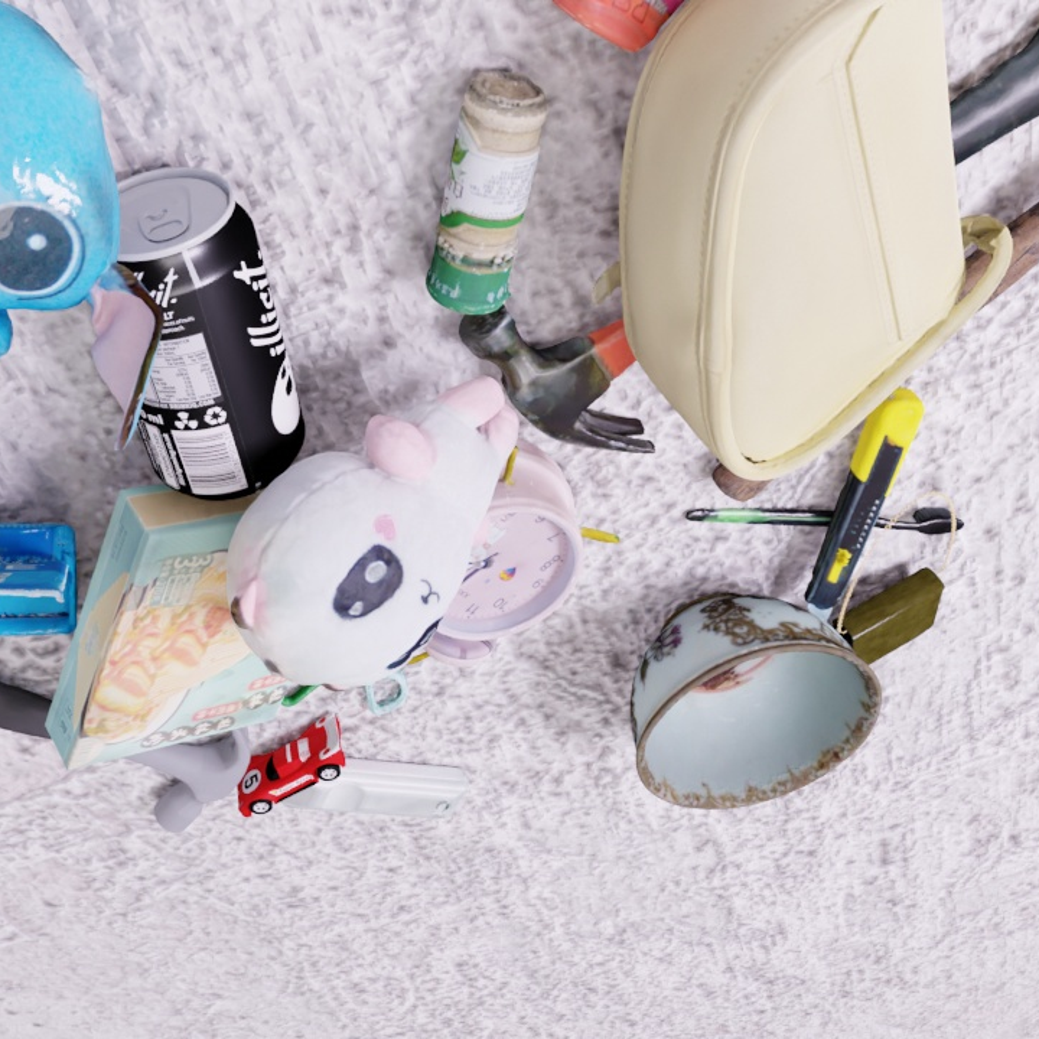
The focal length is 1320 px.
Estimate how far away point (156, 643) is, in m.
0.727
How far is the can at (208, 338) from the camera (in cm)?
62.5
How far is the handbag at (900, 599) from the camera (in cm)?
83.9
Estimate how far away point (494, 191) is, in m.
0.598
